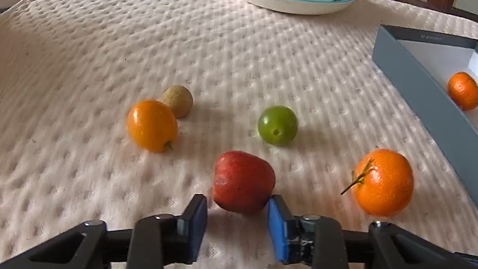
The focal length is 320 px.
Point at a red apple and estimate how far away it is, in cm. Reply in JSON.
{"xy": [244, 179], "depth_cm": 14.6}
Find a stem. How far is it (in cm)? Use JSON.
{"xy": [358, 179], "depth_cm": 16.9}
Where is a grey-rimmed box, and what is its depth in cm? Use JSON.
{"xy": [415, 70], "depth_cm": 24.8}
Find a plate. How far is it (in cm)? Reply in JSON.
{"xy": [275, 3], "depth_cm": 37.4}
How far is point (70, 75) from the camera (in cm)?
26.1
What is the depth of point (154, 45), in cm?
30.8
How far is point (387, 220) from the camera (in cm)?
17.4
